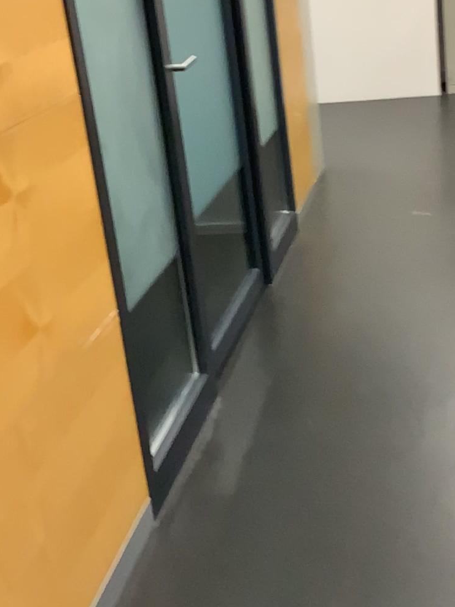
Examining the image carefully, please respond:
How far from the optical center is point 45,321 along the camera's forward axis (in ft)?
6.30

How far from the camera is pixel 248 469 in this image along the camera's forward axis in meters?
2.67

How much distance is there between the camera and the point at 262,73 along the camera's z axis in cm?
410

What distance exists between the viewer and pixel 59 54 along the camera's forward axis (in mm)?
2013

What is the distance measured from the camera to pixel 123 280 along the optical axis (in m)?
2.33

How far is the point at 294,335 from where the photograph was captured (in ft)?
11.2

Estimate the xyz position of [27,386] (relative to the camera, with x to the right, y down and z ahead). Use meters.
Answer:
(-0.36, 0.15, 1.85)

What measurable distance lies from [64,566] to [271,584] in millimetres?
474

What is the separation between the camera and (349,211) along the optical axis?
457 centimetres

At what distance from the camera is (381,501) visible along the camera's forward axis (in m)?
2.44

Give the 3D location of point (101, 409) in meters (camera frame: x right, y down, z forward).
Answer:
(-0.28, 0.23, 2.21)

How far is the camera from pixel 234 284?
345 cm

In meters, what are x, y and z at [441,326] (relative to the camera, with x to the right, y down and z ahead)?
(0.73, 0.08, 3.31)
